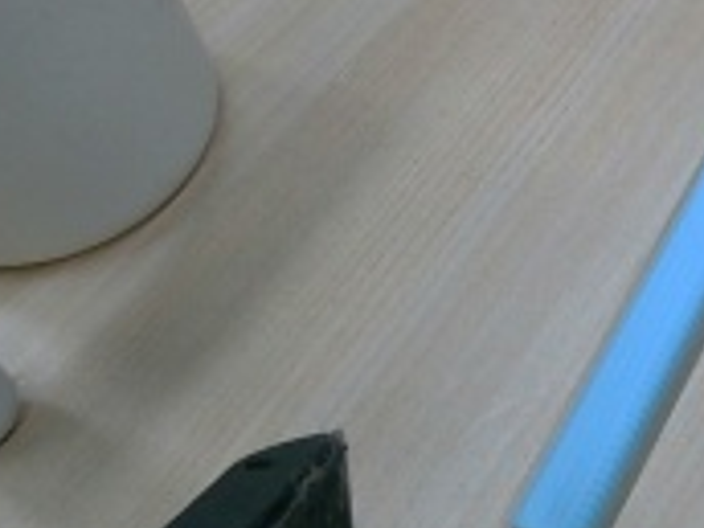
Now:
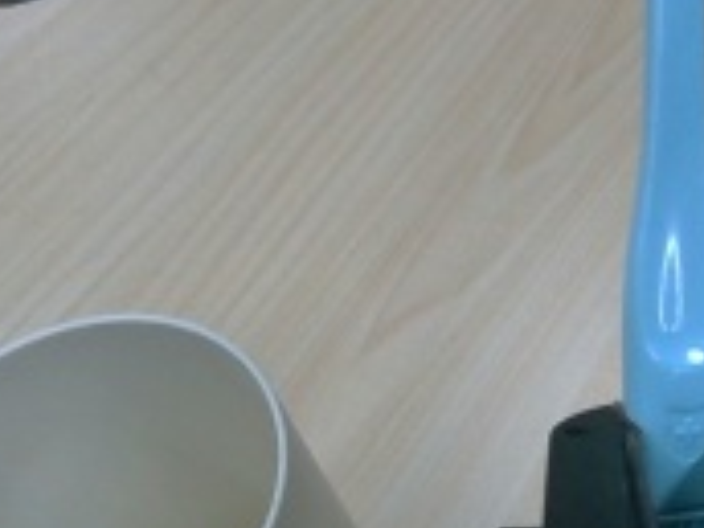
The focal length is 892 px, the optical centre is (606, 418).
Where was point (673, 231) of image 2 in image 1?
moved
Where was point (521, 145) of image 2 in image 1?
out of view
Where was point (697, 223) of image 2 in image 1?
moved
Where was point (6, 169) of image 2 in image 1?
out of view
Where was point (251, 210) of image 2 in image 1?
out of view
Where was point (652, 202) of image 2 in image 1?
moved
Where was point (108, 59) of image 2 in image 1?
out of view
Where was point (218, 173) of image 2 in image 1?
out of view
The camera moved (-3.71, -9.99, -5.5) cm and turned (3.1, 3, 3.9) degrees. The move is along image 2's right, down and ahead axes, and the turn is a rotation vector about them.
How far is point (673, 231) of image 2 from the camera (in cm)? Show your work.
Match in image 1: it moved, so can't triangulate
Depth ≈ 8.3 cm
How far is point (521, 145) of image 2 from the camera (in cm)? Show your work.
Match in image 1: out of view, so can't triangulate
Depth ≈ 32.4 cm
